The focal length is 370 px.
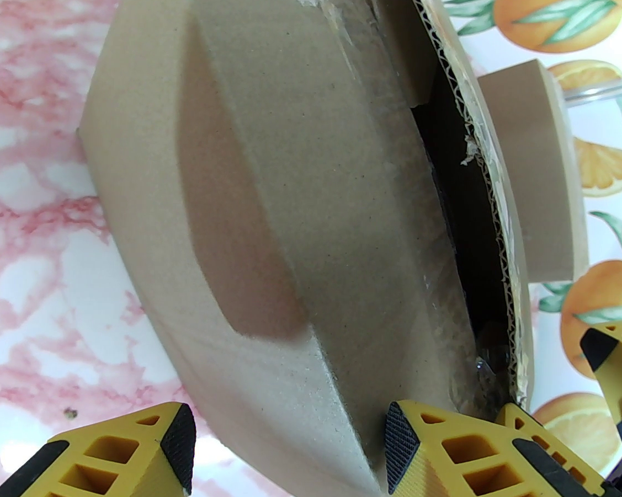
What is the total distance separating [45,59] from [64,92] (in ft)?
0.10

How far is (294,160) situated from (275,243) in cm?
1.9

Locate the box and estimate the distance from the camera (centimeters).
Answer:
(285, 183), 7.8 centimeters

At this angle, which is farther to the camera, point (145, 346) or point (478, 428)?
point (145, 346)

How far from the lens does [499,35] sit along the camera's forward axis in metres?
0.51

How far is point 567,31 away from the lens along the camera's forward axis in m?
0.44

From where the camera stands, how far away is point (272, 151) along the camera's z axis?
3.01 inches

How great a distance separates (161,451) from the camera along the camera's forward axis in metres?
0.07

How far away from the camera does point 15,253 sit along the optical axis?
154 millimetres

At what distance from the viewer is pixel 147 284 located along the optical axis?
171 millimetres

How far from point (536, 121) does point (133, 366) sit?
405 mm

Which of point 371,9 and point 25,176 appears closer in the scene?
point 371,9

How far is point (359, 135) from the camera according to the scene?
96 mm

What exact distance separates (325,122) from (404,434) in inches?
3.06

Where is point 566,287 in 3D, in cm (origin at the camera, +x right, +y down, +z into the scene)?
(58.4, 9.3, 68.5)

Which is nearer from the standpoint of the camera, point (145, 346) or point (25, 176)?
point (25, 176)

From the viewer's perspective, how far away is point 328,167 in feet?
0.28

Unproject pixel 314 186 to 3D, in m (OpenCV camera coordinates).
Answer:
(0.001, -0.014, 0.083)
